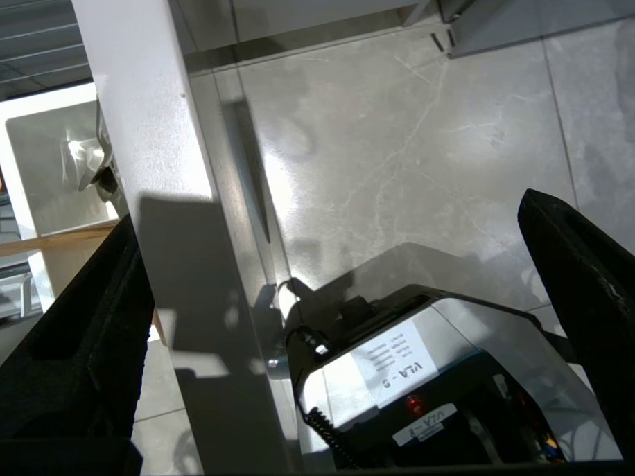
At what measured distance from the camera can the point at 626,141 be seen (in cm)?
92.1

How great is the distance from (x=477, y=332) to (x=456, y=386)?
86 mm

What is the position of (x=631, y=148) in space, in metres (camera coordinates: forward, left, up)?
(0.923, -0.639, 0.182)

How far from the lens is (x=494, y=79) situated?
88.2 cm

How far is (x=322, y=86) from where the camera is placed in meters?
0.851

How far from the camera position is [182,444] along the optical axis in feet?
2.850

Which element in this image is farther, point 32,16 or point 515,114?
point 515,114

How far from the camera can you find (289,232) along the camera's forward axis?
862 mm

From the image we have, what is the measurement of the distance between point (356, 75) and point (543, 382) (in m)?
0.613

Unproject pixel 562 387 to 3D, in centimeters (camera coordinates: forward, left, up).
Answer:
(66.3, -36.0, -22.2)

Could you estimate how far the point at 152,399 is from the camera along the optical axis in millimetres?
850

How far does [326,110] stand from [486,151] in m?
0.326

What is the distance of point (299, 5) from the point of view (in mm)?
666

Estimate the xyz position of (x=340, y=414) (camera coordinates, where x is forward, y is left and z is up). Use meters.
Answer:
(0.634, -0.031, -0.252)

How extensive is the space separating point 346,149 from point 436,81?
218mm

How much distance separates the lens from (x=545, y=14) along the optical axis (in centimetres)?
73.8

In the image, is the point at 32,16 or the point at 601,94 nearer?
the point at 32,16

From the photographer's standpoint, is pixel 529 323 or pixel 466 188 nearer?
pixel 529 323

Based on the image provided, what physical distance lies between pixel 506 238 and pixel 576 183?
0.603 ft

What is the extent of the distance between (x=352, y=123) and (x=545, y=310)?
0.549 metres

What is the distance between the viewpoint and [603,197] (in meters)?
0.922
